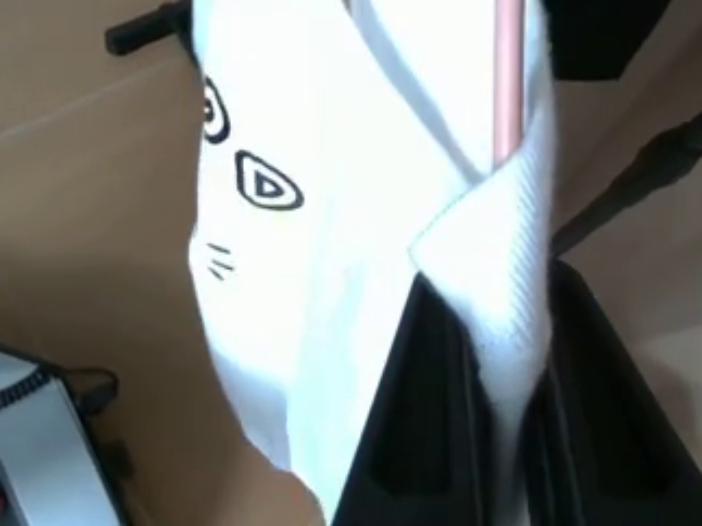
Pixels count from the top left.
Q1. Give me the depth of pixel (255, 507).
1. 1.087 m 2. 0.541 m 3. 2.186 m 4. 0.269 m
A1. 1

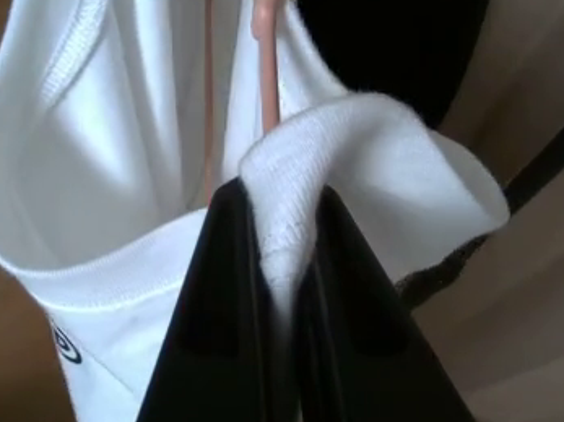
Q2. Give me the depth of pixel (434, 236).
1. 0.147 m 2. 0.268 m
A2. 1

